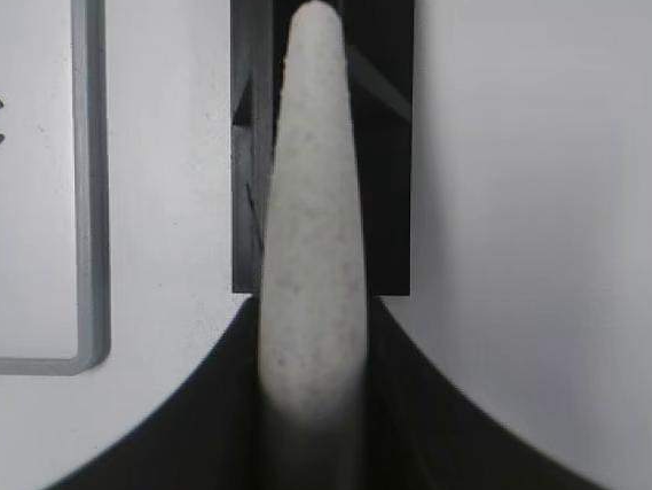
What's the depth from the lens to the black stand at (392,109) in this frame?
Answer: 21.4 cm
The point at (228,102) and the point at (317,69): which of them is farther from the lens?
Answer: The point at (228,102)
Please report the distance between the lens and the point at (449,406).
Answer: 7.9 cm
